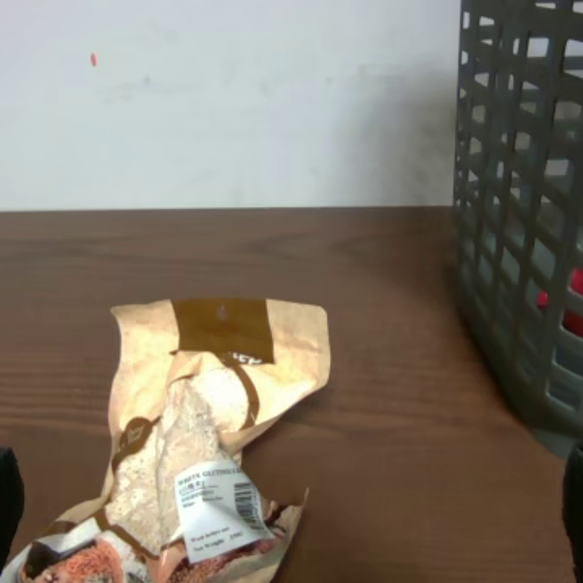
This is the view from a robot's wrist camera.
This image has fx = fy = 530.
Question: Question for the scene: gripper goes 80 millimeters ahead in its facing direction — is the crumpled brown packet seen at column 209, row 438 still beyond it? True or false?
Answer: True

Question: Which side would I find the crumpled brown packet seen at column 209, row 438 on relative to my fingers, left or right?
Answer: Left

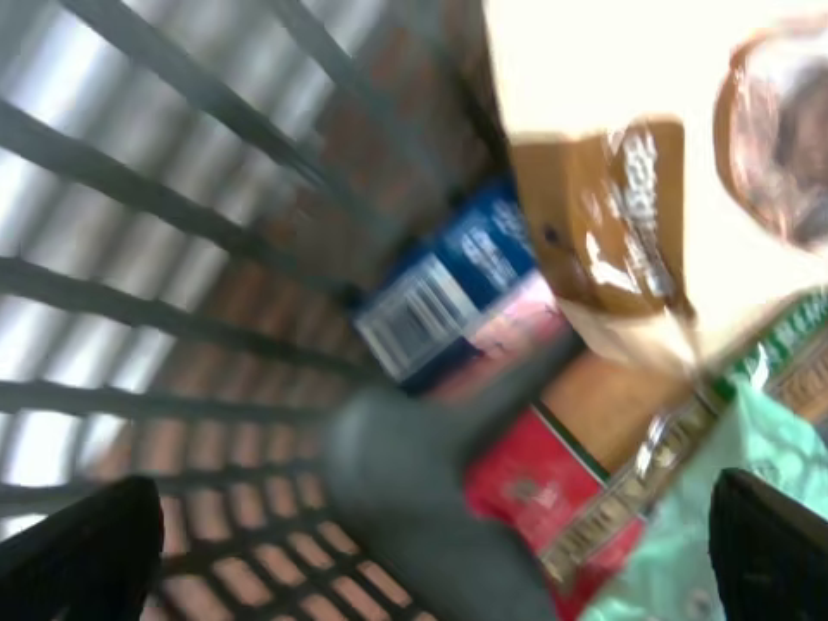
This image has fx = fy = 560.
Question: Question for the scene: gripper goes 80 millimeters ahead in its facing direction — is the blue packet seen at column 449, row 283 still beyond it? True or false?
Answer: True

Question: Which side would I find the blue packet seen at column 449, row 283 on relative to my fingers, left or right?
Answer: Right

